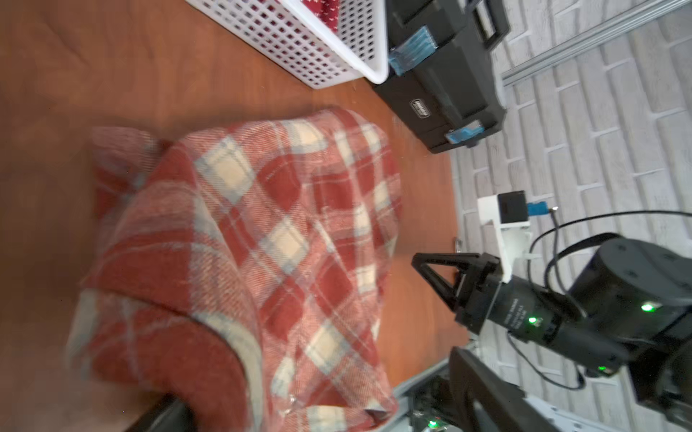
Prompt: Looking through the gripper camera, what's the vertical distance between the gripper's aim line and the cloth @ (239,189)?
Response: Up: 12 mm

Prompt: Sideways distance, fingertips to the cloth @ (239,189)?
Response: Left: 91 mm

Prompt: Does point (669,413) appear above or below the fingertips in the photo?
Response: Below

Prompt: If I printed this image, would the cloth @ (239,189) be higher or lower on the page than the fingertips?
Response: Higher

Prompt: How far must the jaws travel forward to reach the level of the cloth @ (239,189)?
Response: Approx. 141 mm

